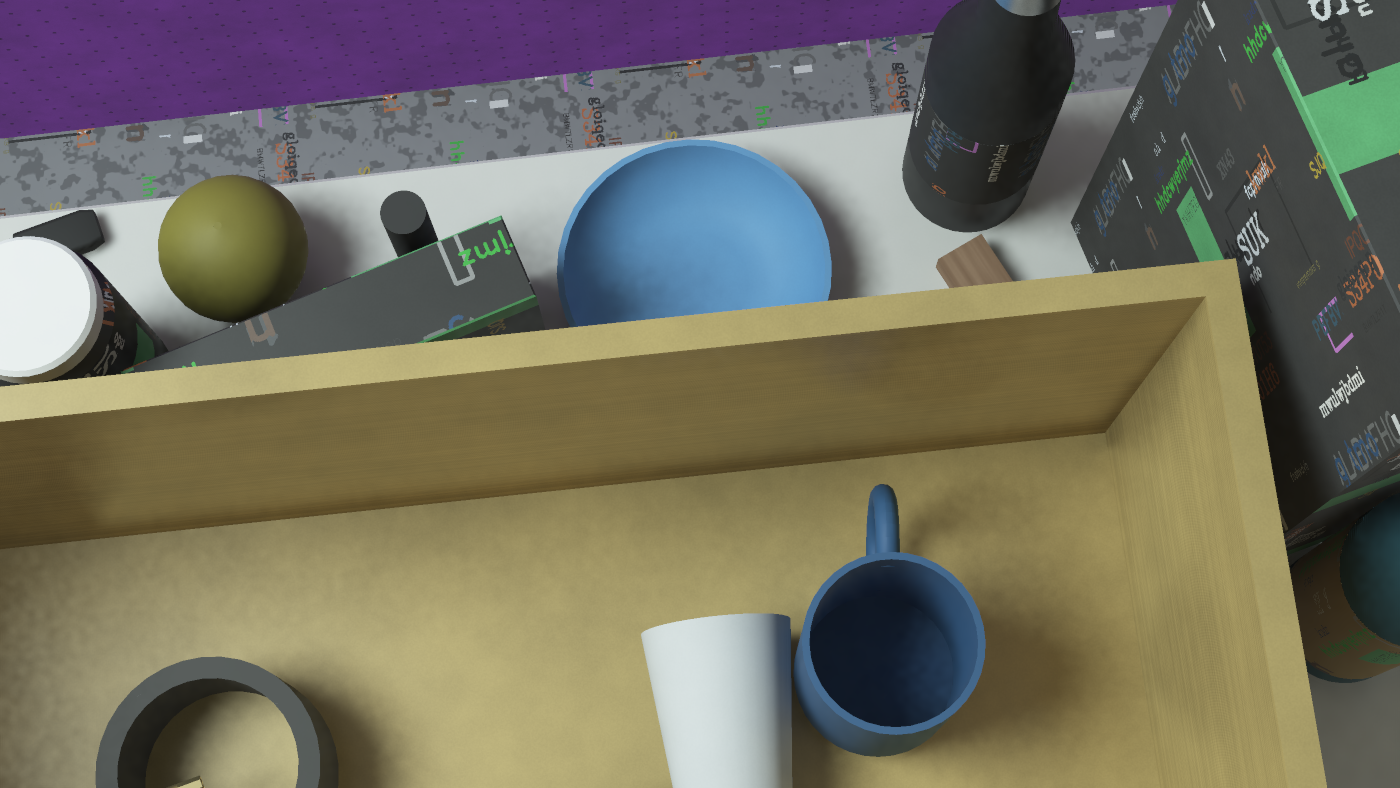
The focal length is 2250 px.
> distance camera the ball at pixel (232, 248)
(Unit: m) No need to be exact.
Around 0.98 metres
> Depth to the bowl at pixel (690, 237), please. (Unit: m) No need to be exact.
Around 1.05 metres
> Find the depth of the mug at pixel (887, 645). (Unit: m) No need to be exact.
Around 1.00 metres
